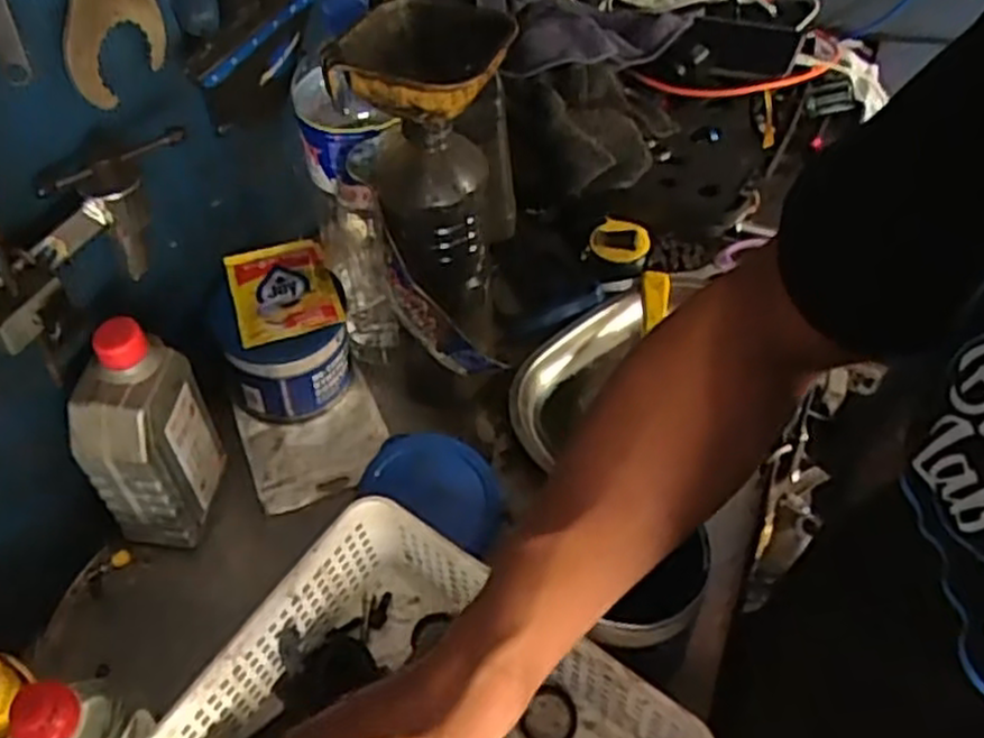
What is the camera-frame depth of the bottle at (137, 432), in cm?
56.3
